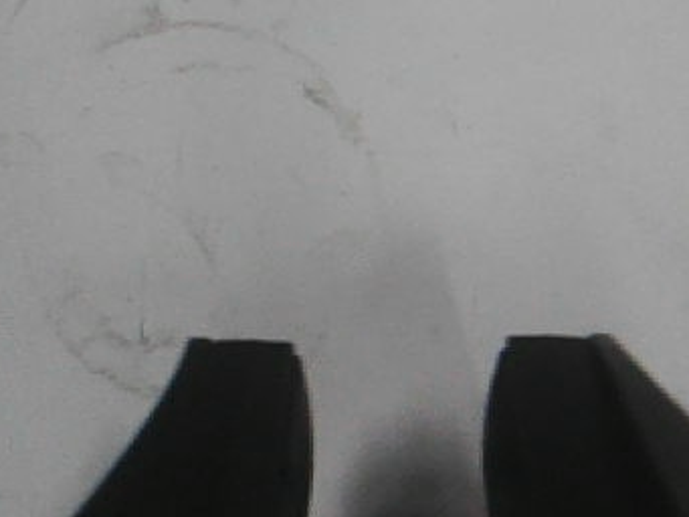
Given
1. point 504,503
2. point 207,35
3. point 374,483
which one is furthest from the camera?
point 207,35

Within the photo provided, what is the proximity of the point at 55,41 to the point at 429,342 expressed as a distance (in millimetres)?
85

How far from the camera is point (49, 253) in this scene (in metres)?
0.168

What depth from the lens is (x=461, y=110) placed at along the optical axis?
16.9 cm

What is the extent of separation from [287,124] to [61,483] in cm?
6.6

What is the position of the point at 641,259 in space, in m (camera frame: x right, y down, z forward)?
(0.048, 0.000, 0.160)

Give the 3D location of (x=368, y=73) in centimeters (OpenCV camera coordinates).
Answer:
(0.4, -3.2, 17.2)

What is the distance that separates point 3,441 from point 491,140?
9.0cm

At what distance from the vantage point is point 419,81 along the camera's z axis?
0.171 m

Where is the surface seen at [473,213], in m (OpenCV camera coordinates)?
(0.021, -0.007, 0.164)

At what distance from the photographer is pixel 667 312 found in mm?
158

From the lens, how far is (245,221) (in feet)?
0.548

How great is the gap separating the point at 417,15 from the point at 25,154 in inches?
2.82

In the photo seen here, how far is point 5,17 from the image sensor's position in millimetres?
181

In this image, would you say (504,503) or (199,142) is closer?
(504,503)

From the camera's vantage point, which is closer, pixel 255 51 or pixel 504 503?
pixel 504 503

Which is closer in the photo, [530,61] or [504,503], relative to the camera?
[504,503]

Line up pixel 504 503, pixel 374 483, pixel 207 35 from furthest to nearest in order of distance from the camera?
pixel 207 35, pixel 374 483, pixel 504 503

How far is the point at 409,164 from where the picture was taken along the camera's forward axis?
0.549 ft

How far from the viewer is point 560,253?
0.161 metres

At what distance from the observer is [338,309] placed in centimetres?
16.2
